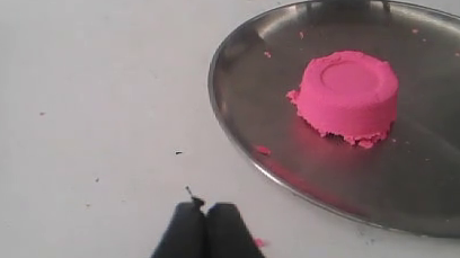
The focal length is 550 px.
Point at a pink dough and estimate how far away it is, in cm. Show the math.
Location: (347, 95)
Edges: (302, 83), (396, 109)
Size in pixels = √((396 - 302)² + (109 - 83)²) = 98 px
Actual size ≈ 6.4 cm
Distance from the camera = focal length × actual size / size in pixels = 550 × 6.4 / 98 = 35.9 cm
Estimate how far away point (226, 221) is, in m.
0.11
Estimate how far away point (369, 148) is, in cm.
36.3
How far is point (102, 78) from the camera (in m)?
0.42
